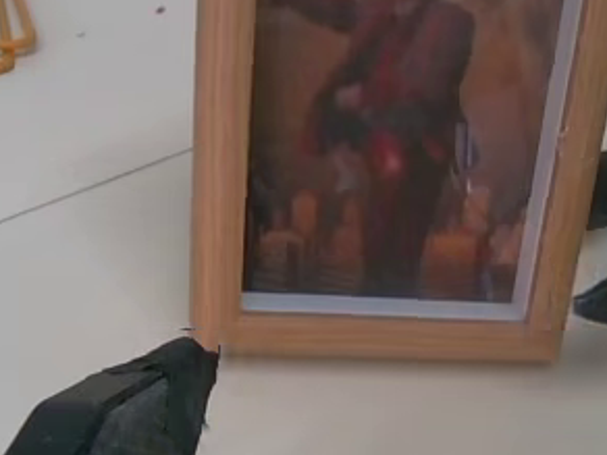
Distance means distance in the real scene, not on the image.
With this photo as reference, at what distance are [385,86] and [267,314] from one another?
7.9 centimetres

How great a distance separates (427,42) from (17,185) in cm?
15.7

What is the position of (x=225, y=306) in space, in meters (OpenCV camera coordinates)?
(-0.024, 0.025, 0.258)

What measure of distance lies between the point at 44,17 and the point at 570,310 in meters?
0.270

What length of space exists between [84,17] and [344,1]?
201mm

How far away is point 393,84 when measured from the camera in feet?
0.808

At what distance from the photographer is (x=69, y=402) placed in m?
0.080

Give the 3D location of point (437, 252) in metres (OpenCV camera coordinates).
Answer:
(0.043, 0.008, 0.259)

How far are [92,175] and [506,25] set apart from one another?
162 mm

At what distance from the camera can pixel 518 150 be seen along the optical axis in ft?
0.822

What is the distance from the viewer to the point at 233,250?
25.4 cm

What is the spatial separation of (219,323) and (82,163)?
0.101 m

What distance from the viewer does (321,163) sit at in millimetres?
252

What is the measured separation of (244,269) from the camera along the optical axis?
259mm

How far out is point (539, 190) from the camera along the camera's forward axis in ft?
0.830

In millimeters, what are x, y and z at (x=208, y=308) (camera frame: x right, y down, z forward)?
(-29, 25, 258)

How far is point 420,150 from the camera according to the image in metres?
0.251

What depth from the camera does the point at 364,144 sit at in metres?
0.251
